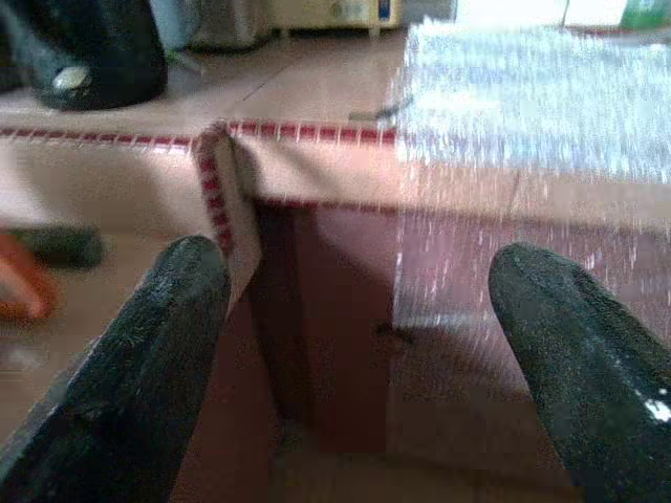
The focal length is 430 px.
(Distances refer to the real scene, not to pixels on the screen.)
Q1. Can you measure point (181, 184) to point (536, 71)? Use a full sentence.
A1. Point (181, 184) and point (536, 71) sit about 35.2 centimeters from each other.

Q2. What is the distance between the camera and point (181, 184)? Use a full sentence.
A2. The estimated depth of point (181, 184) from the camera is 40.4 centimeters.

Q3. Depth reading at point (536, 71)? Use a full sentence.
A3. Judging by eye, point (536, 71) is 39.8 centimeters from the camera.

Q4. How far does point (577, 293) lie from the point of view of this shot? Use a full sentence.
A4. The depth of point (577, 293) is 7.6 centimeters.

Q5. distance from camera to point (352, 257)? Use a full sentence.
A5. Point (352, 257) appears at a camera distance of 51.2 centimeters.

